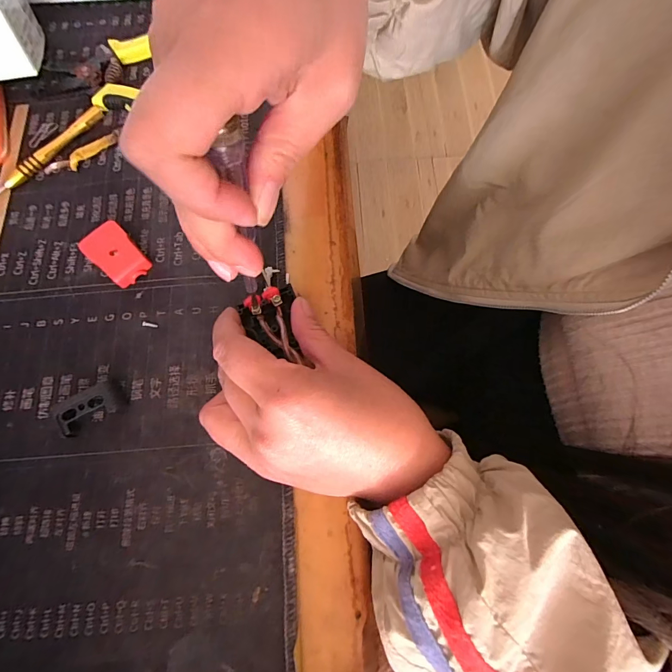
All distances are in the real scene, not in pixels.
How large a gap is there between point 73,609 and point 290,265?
0.232m

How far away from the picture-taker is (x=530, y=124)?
244 mm

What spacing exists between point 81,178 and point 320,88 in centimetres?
23.7

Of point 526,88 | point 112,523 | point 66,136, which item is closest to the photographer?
point 112,523

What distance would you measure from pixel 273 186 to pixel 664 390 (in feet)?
0.722

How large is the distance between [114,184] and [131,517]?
0.231 meters

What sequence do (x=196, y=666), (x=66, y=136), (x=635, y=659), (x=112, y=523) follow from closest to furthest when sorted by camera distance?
(x=635, y=659), (x=196, y=666), (x=112, y=523), (x=66, y=136)

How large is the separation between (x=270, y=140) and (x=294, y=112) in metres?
0.014

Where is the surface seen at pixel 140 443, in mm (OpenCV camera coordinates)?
(-117, 64, 224)

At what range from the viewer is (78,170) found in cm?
28.5

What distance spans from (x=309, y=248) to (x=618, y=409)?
217 mm

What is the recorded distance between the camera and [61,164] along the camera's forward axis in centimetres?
28.5

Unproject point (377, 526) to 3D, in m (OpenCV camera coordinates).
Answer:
(0.020, 0.091, 0.178)

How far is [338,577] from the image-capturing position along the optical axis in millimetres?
205

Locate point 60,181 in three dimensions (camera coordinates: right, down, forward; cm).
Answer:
(-21.0, -11.7, 28.4)

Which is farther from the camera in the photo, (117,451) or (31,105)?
(31,105)

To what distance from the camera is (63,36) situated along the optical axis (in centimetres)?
33.8

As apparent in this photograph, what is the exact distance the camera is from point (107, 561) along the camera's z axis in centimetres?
20.6

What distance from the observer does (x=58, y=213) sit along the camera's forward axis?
10.86 inches

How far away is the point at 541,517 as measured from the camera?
6.40 inches

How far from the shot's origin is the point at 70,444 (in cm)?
22.4

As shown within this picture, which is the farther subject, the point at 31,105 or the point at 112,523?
the point at 31,105

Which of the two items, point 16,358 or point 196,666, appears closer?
point 196,666
